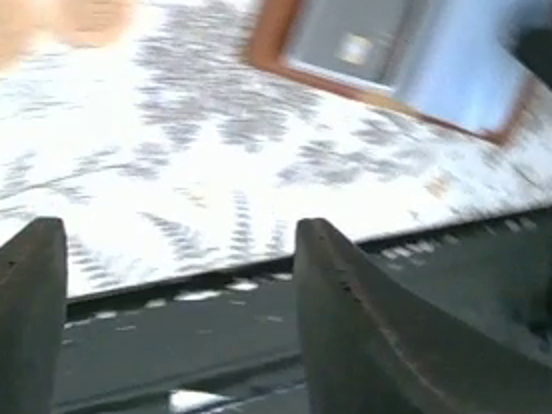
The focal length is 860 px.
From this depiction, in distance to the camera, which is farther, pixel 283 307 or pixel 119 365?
pixel 283 307

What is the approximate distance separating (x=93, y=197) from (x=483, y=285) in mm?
229

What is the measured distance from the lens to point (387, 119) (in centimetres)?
38.4

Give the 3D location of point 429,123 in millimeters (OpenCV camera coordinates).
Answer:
(68, -39, 397)

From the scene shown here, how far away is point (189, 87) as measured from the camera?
1.068 ft

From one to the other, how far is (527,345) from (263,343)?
0.178 m

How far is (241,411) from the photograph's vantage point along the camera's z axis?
0.409 m

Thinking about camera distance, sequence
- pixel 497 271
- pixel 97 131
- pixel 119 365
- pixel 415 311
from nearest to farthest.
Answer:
pixel 415 311 → pixel 97 131 → pixel 119 365 → pixel 497 271

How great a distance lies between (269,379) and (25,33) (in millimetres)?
206

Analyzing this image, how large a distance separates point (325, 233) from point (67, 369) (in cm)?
24.5

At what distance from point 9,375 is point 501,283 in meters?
0.401

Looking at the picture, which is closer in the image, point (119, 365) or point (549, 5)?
point (119, 365)

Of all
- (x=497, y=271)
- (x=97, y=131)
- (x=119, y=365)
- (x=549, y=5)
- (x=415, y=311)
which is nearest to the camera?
(x=415, y=311)

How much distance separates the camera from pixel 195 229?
0.356 meters

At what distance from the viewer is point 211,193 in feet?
1.156

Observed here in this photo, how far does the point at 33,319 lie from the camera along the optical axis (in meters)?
0.112

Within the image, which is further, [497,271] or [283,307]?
[497,271]

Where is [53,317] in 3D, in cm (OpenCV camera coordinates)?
(-3.4, 1.7, 13.1)

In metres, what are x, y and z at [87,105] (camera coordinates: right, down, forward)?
(-0.069, -0.037, 0.307)

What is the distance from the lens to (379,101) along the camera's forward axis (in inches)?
14.55

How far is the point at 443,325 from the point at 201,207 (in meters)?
0.260

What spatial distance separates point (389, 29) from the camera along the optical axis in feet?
1.151

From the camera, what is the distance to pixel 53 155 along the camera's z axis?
1.012ft
